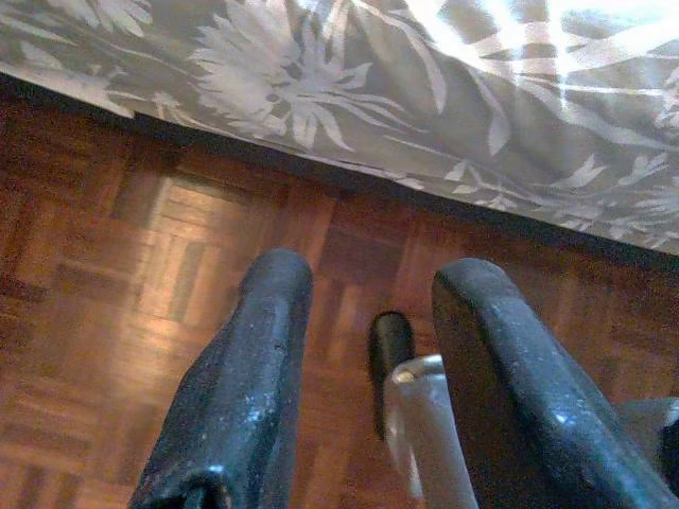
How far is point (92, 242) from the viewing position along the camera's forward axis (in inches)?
25.20

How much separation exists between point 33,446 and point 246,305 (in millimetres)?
747

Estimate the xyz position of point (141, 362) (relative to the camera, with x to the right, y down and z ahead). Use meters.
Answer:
(-0.300, 0.163, 0.637)

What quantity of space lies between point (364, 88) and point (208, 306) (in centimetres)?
44.1

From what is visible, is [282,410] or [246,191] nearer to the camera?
[282,410]

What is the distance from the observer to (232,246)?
0.66 meters

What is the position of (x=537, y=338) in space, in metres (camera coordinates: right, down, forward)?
(0.031, 0.013, 0.067)

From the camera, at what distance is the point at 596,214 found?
1.503 feet

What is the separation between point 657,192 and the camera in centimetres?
39.6

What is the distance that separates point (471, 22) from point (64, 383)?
2.281 feet

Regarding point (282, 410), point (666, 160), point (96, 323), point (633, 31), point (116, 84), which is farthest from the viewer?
point (96, 323)

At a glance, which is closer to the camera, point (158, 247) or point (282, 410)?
point (282, 410)

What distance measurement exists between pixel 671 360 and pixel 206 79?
821 millimetres

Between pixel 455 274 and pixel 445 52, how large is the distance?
244 millimetres

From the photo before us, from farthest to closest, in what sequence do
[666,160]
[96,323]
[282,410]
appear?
[96,323] > [666,160] > [282,410]

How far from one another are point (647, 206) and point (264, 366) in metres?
0.48

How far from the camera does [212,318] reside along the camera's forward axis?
652 mm

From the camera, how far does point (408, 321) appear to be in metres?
0.68

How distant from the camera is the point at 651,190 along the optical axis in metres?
0.39

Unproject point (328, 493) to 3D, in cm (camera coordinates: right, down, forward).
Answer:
(-2.1, 37.3, 65.9)

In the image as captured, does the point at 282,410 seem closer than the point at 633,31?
Yes

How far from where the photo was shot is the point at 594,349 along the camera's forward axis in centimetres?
70.1

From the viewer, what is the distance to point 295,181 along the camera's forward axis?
66.9 centimetres
